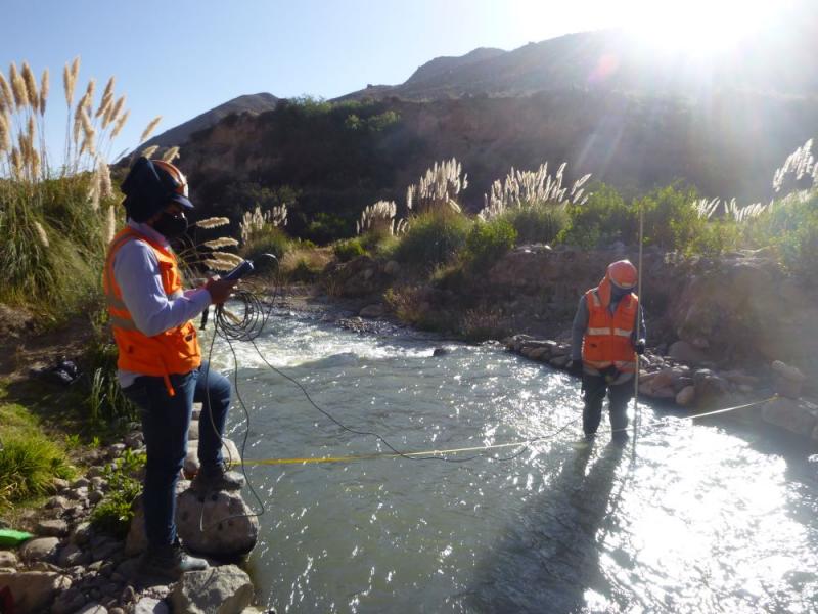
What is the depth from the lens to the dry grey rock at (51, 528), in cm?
346.1
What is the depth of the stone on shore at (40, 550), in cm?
325.4
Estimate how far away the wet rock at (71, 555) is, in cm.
322.2
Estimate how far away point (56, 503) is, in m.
3.740
